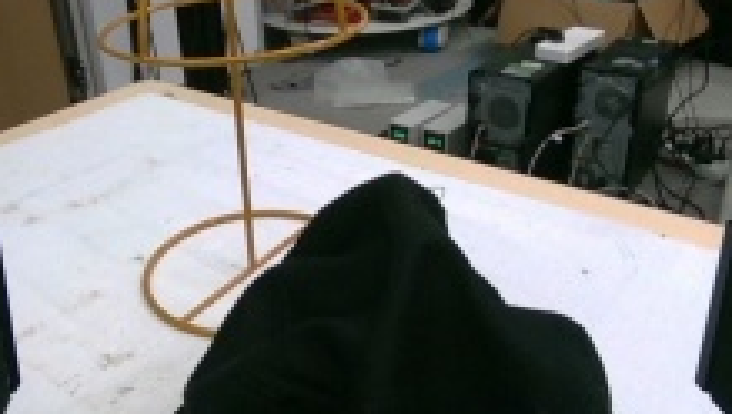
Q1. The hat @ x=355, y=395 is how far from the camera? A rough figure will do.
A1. approx. 20 cm

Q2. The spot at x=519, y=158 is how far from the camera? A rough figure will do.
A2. approx. 183 cm

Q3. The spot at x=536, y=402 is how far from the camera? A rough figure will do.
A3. approx. 20 cm

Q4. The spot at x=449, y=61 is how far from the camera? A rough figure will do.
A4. approx. 308 cm

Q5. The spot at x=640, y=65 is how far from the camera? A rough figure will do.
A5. approx. 185 cm

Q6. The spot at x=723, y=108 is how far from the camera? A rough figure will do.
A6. approx. 240 cm

